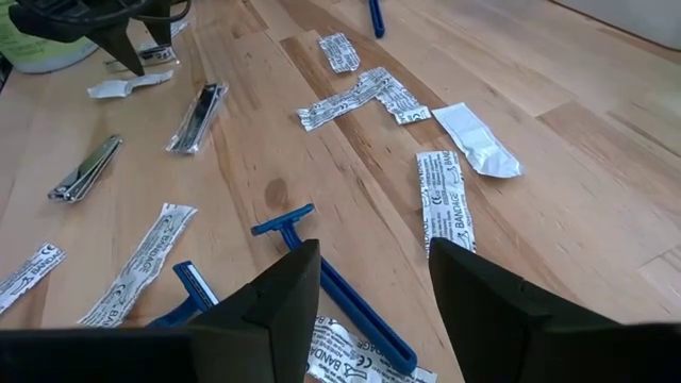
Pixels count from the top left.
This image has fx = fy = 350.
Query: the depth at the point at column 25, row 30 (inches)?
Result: ~11.0 inches.
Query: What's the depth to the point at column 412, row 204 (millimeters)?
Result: ~222 millimeters.
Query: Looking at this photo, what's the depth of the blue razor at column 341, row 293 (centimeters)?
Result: ~18.3 centimeters.
